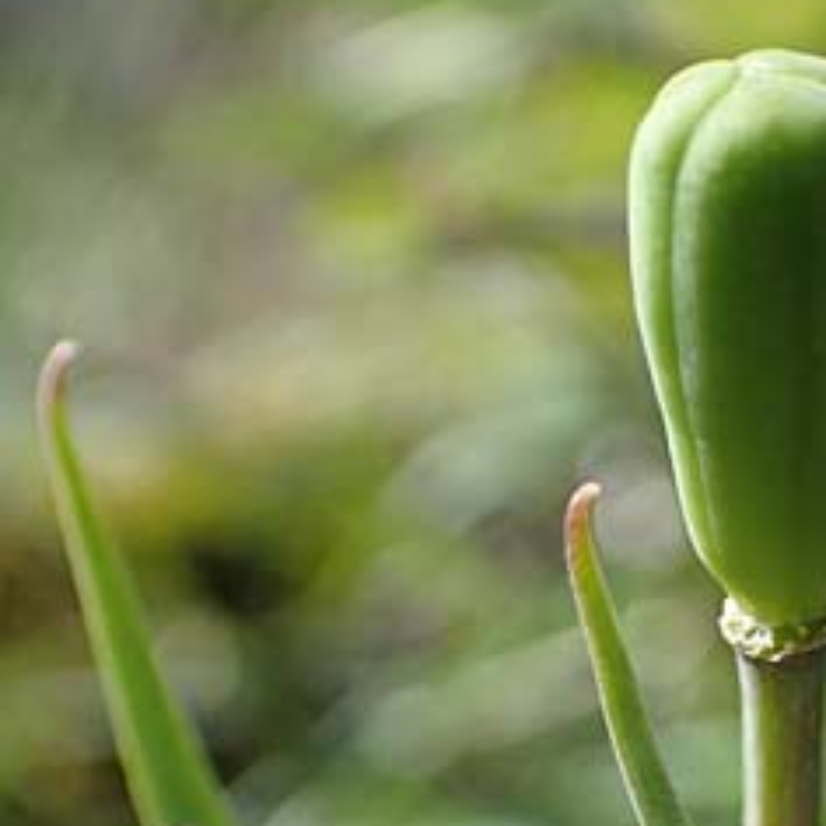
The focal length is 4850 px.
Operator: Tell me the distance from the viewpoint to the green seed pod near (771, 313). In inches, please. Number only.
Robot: 9.3
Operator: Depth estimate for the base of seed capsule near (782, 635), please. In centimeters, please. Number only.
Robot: 24.7
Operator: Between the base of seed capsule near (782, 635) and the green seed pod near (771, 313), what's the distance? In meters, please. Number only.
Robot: 0.019
